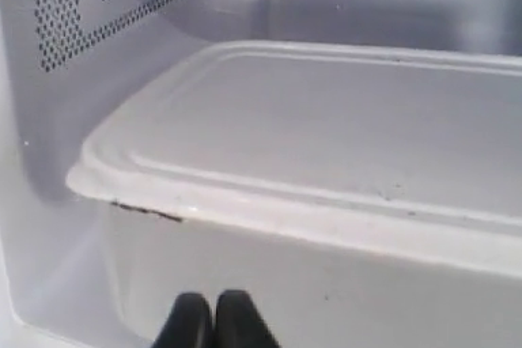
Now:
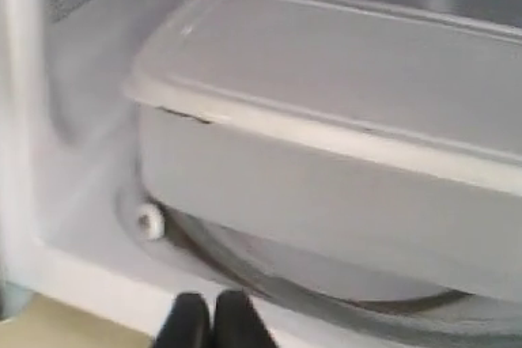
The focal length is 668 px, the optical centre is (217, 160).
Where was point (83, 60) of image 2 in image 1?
[80, 113]
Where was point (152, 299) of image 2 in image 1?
out of view
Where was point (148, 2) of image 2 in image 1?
[162, 50]
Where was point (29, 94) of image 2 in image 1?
out of view
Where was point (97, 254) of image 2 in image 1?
[85, 338]
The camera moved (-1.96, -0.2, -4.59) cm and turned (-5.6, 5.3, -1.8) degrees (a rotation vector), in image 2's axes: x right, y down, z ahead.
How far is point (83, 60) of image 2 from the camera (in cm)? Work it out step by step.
In image 1: (80, 113)
Lens distortion: small
With the camera's turn undone = (80, 113) rotated by (5.6, -5.3, 1.8) degrees = (15, 39)
Parallax in x = 15 - 83 = -68 px
Pixels from centre = 15 - 217 = -202 px
Depth = (focal length · move right - pixels from centre · move ahead) / parallax = (668 · (-1.96) - (-202) · (-4.59)) / (-68) = (-1309.28 - 927.18) / (-68) = -2236.46 / (-68) = 32.9 cm
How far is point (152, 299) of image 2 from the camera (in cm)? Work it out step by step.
In image 1: out of view, so can't triangulate
Estimated depth ≈ 27.5 cm
